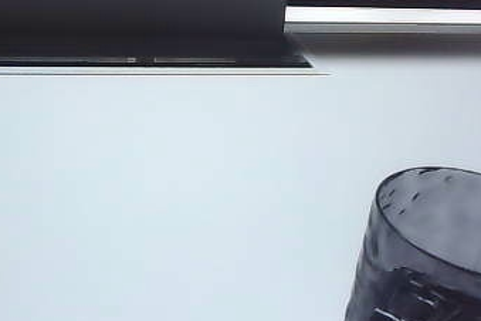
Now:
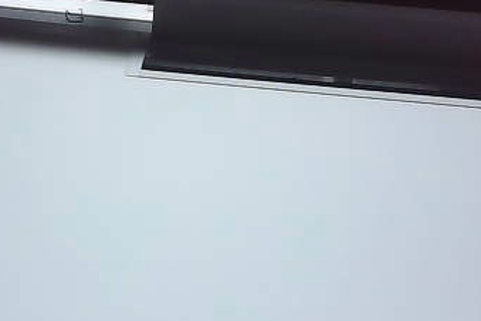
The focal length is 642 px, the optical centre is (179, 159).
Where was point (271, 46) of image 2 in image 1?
[62, 31]
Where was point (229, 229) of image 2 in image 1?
[11, 219]
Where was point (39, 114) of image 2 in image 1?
out of view
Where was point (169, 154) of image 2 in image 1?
out of view
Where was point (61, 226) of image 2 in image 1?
out of view
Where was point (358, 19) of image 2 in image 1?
out of view
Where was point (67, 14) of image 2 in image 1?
out of view
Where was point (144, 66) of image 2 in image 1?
out of view
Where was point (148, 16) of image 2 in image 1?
out of view
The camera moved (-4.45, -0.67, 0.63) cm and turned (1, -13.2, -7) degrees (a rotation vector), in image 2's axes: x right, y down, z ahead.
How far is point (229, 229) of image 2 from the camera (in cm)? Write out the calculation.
Same point in image 1: (11, 219)
Lens distortion: small
With the camera's turn undone = (11, 219) rotated by (-1, 13.2, 7) degrees = (156, 217)
Disparity in x = 156 - 229 = -73 px
Pixels from centre = 156 - 179 = -23 px
Depth = (focal length * move right - pixels from centre * move ahead) / disparity = (642 * (-4.45) - (-23) * 0.63) / (-73) = (-2856.9 - (-14.49)) / (-73) = -2842.41 / (-73) = 38.9 cm
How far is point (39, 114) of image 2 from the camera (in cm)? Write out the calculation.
Same point in image 1: out of view, so can't triangulate
Estimated depth: about 50.8 cm
